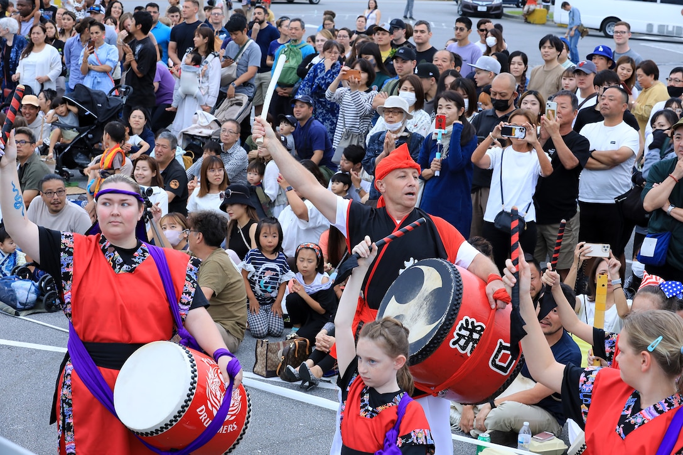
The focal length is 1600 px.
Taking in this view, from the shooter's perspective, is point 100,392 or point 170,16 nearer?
point 100,392

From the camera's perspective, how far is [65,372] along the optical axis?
7.07 metres

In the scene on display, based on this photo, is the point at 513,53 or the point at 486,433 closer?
the point at 486,433

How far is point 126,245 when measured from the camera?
7156mm

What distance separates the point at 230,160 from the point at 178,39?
25.0 feet

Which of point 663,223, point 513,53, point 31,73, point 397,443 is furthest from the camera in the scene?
point 31,73

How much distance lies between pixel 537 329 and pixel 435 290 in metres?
1.03

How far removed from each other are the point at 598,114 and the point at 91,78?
32.4 ft

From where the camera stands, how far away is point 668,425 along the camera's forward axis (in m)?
5.29

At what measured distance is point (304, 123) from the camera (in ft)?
60.3

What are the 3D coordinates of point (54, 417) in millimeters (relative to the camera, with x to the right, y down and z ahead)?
(-1372, 909, 7668)

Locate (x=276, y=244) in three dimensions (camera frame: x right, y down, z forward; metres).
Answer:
(-0.56, 0.15, 13.95)

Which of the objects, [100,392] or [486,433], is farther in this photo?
[486,433]

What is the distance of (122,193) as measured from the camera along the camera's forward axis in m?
7.12

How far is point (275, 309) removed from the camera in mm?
13805

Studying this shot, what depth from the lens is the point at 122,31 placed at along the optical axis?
81.0 feet

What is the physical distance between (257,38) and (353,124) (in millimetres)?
8136

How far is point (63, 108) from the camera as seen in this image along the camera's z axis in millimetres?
21187

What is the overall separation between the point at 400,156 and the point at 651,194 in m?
4.47

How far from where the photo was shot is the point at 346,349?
712cm

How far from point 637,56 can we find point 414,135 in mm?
9113

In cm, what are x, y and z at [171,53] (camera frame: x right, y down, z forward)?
(-269, -276, 2542)

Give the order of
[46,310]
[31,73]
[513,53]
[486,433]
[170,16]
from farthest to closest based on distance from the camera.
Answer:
[170,16]
[31,73]
[513,53]
[46,310]
[486,433]
